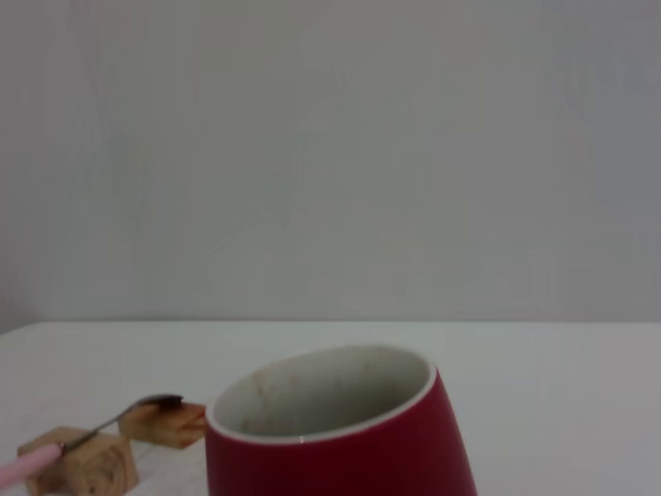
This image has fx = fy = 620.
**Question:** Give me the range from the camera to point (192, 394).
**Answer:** 45.8 centimeters

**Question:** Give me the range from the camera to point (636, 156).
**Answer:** 41.6 centimeters

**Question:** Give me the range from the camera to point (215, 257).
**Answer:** 60.0 centimeters

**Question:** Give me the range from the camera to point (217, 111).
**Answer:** 54.1 centimeters

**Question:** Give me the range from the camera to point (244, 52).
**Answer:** 51.0 centimeters

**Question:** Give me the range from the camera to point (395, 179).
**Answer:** 49.3 centimeters

